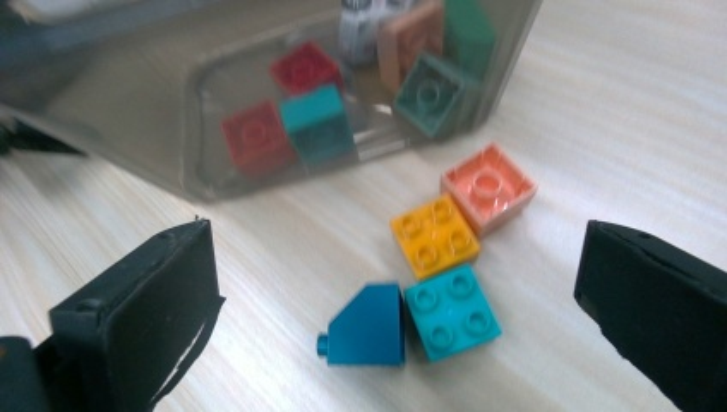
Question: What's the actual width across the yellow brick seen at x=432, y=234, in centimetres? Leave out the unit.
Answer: 3.3

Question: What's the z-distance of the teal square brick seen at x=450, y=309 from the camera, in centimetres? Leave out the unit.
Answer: 15.7

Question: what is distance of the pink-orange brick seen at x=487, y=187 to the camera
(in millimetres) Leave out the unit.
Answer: 177

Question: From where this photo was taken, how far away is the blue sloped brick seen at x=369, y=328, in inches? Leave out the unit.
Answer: 5.8

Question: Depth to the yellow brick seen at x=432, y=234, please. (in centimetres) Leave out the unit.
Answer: 17.2

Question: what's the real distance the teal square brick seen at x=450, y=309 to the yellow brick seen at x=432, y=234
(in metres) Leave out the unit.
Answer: 0.034

